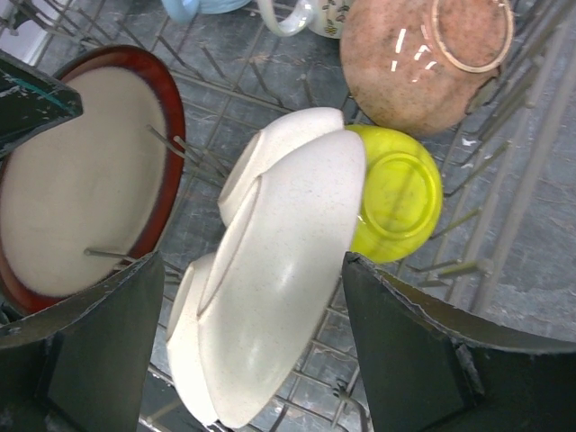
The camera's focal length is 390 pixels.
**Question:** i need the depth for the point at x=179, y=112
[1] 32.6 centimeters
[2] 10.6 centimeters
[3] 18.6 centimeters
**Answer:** [1]

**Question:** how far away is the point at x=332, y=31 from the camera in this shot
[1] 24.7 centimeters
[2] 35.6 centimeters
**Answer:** [2]

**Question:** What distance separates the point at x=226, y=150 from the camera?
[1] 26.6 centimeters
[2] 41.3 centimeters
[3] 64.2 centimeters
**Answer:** [2]

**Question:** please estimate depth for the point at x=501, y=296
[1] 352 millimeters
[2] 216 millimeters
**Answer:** [1]

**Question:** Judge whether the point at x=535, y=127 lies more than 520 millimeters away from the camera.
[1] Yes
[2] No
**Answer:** [2]

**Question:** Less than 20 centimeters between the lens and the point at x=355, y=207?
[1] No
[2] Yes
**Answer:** [2]

